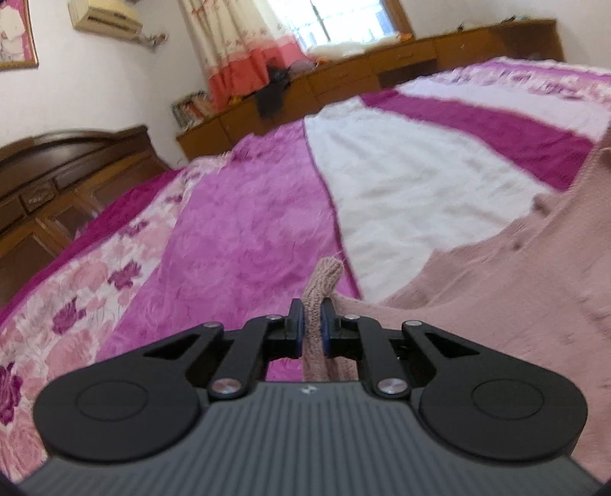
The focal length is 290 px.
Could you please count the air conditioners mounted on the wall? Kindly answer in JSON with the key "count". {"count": 1}
depth check: the coral-red hem at (250,73) vs the surface at (431,300), which is farther the coral-red hem at (250,73)
Checking: how far is the dusty-pink knitted sweater at (496,305) from my camera right now? I need it in cm. 18.1 cm
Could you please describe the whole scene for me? A black gripper is closing on a fold of soft, dusty-pink fabric in a bedroom. Behind it is a bed with a cover in purple, white and floral pink, and a dark wooden headboard stands to the left. Wooden furniture runs along the far side beneath a bright window, and a white air conditioner hangs high on the wall.
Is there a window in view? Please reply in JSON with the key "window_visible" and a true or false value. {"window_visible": true}
Tell me if the point at (343,79) is nearer to the camera than 320 cm. Yes or no? yes
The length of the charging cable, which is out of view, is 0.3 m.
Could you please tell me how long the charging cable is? The charging cable is 0.3 m long.
